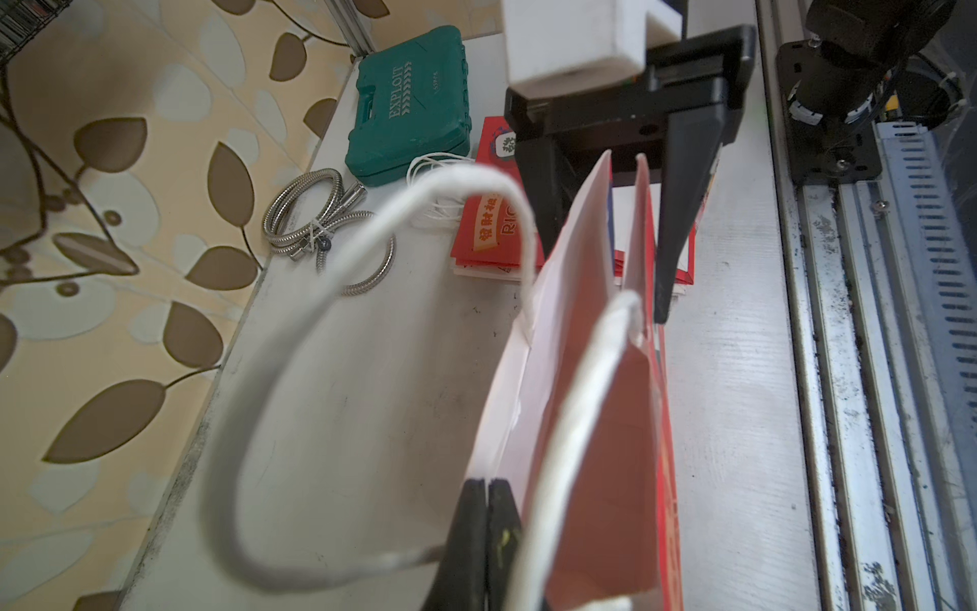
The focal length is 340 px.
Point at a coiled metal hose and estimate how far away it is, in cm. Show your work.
Position in the image: (310, 238)
Edge pixels: (279, 254), (342, 186)
Size in pixels = √((342 - 279)² + (254 - 186)²) = 93 px
Actual size ≈ 14.2 cm
Depth = focal length · actual size / size in pixels = 340 · 14.2 / 93 = 51.9 cm
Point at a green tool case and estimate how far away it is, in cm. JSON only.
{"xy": [412, 83], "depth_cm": 53.5}
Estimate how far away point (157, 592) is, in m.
0.41
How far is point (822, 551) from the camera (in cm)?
26.0
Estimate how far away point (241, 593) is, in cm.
38.0
